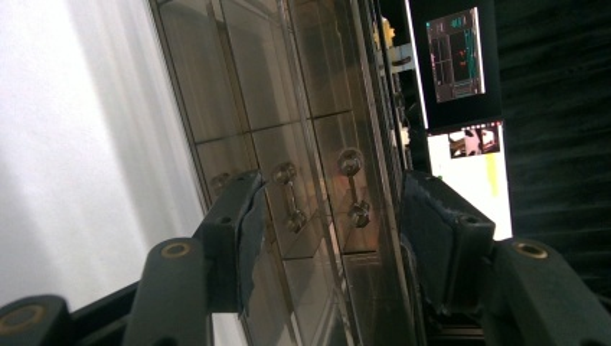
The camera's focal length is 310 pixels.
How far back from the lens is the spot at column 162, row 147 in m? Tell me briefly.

The depth is 0.15 m.

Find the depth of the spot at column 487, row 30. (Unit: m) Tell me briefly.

That's 1.52 m.

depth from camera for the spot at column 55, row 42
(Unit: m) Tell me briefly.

Maybe 0.11 m.

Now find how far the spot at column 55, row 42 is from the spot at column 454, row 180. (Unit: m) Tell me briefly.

Roughly 1.96 m in a straight line.

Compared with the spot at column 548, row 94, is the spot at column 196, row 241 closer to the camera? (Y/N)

Y.

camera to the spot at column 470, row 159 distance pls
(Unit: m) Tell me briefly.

Estimated at 1.76 m.

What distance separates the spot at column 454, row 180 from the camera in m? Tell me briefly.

Estimated at 1.82 m.

